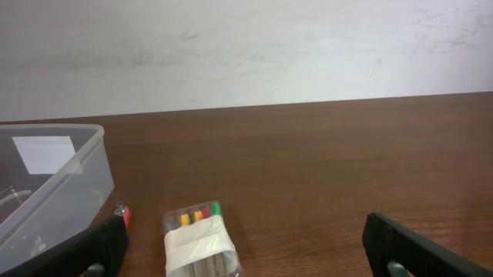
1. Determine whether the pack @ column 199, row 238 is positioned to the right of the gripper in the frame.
no
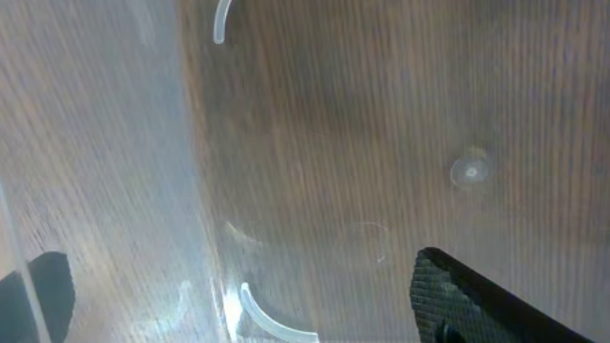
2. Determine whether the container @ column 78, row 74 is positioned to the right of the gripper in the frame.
no
